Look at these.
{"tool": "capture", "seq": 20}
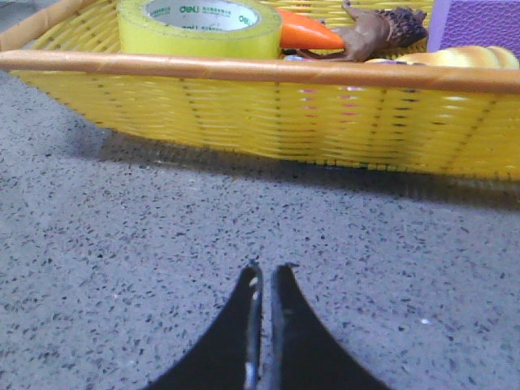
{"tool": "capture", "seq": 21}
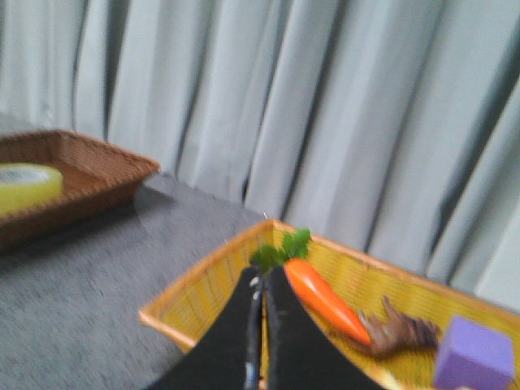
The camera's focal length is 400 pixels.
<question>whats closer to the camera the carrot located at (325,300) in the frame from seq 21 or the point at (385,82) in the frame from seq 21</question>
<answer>The carrot located at (325,300) in the frame from seq 21</answer>
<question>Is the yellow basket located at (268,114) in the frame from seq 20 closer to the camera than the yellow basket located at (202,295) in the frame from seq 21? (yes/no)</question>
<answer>Yes</answer>
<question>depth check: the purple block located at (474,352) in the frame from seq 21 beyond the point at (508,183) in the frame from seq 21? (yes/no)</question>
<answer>No</answer>
